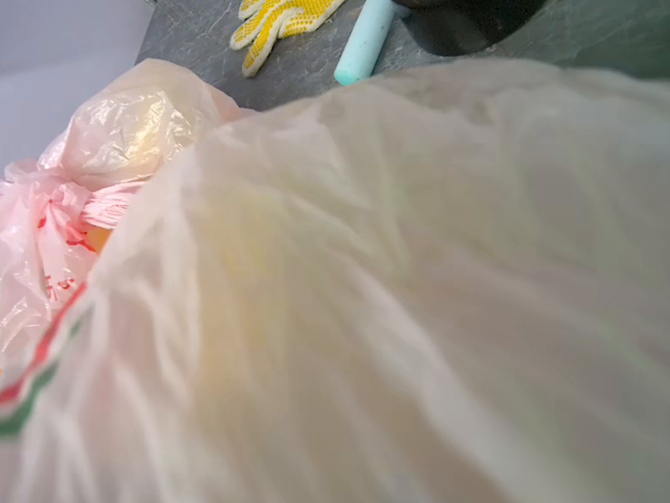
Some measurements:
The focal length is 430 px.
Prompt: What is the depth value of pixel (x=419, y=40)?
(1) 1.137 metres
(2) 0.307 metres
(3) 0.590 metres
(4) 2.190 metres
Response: 2

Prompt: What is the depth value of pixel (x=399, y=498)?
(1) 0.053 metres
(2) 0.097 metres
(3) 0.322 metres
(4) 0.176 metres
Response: 2

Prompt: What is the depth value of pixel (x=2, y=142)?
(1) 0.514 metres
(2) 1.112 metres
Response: 1

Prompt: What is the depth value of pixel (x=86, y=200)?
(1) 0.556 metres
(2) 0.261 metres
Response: 2

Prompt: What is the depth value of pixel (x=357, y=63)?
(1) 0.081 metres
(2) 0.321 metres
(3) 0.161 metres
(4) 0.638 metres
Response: 2

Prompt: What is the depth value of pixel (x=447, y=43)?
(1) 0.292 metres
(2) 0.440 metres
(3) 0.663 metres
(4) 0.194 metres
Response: 1

